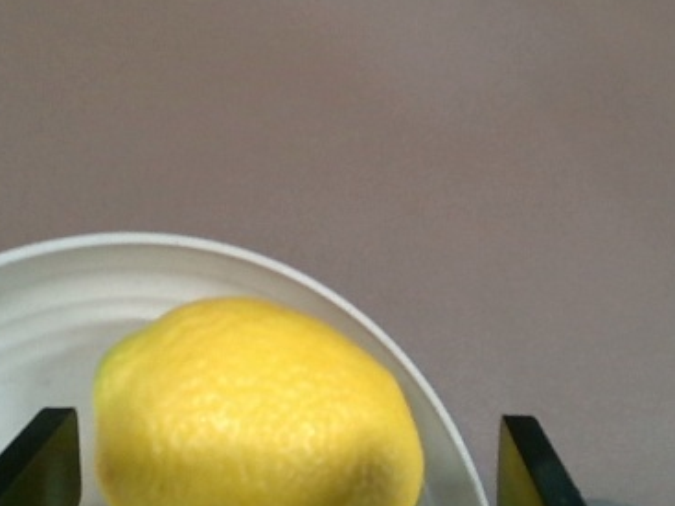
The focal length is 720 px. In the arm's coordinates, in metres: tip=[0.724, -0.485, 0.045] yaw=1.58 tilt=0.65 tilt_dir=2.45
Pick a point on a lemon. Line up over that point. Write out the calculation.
Lemon: at (262, 451)
Going straight down, the gripper lands at: (290, 448)
Gap right in the image ≈ -0.014 m
Gap up in the image ≈ -0.001 m
Image right, in the arm's axes = (cos(yaw), sin(yaw)) = (cos(1.58), sin(1.58)) = (-0.009, 1.000)
Image up, in the arm's axes = (-sin(yaw), cos(yaw)) = (-1.000, -0.009)
Move = gap right × image right + gap up × image up = -0.014 × (-0.009, 1.000) + (-0.001) × (-1.000, -0.009) = (0.001, -0.014) m
Target = tip + move = (0.724, -0.485) + (0.001, -0.014) = (0.725, -0.499) m
Length of the move = √(0.001² + (-0.014)²) = 0.014 m
Lined up before moving (within 0.02 m)? 0.014 < 0.02, so yes
